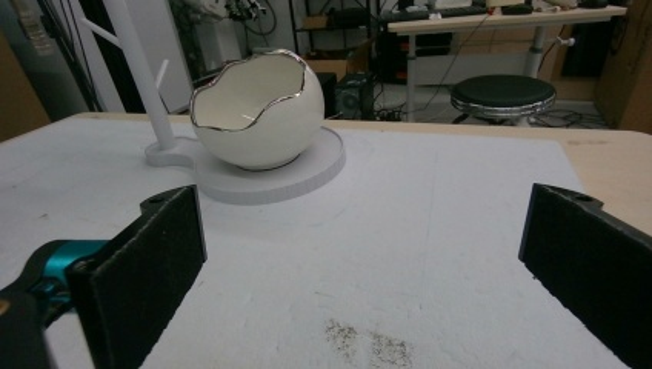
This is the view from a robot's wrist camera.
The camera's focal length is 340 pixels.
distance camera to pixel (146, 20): 210.0 centimetres.
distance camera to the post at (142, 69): 36.8 centimetres.
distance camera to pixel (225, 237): 27.6 centimetres.
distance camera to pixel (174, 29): 233.5 centimetres.
